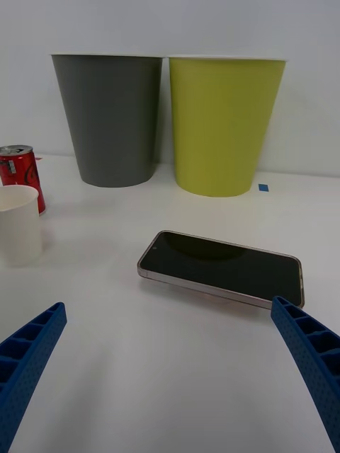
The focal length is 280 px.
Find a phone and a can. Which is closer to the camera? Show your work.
Phone: at (221, 267), depth ≈ 28.5 cm
Can: at (20, 175), depth ≈ 39.8 cm
Comparison: 28.5 < 39.8
Answer: phone
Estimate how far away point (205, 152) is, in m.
0.48
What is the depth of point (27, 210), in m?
0.31
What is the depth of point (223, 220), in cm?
45.1
